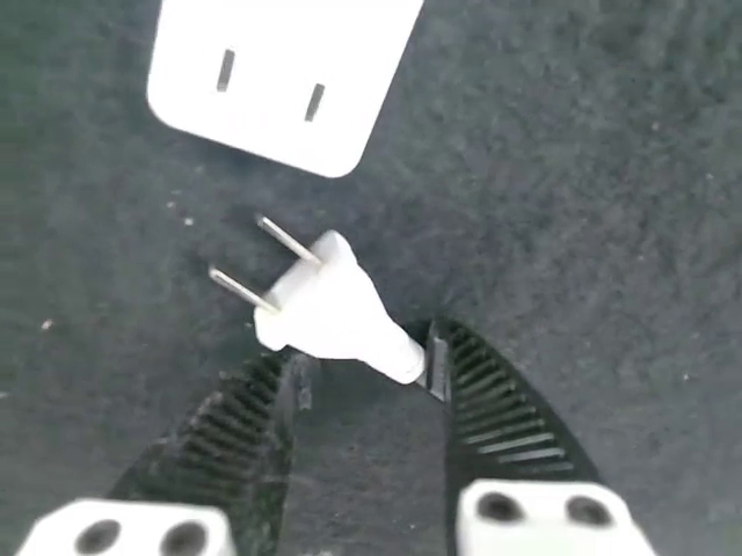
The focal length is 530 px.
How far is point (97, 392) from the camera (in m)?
0.112
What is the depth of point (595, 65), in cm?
9.3
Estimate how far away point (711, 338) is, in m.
0.136
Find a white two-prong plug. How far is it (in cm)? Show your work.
Location: (332, 306)
Edge pixels: (272, 349), (368, 276)
Span in the image = √((368 − 272)² + (349 − 276)²) = 121 px
Physical span ≈ 2.5 cm
Distance from the camera = focal length × physical span ÷ span in the image = 530 × 2.5 ÷ 121 = 11.0 cm
